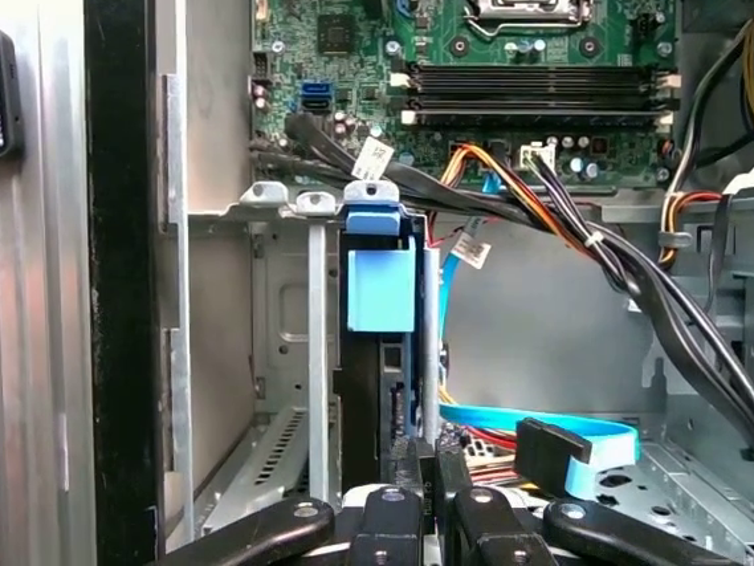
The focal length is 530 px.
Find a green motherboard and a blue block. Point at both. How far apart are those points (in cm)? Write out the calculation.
Green motherboard: pixel (337, 28), depth: about 30.0 cm
Blue block: pixel (382, 275), depth: about 16.7 cm
Difference across the image: about 13.9 cm
Depth difference = 30.0 - 16.7 = 13.3 cm
Total distance = sqrt(difference across the image^2 + depth difference^2) = sqrt(13.9^2 + 13.3^2) = 19.2 cm
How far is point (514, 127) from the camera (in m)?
0.294
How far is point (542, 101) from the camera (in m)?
0.293
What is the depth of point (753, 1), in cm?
26.7
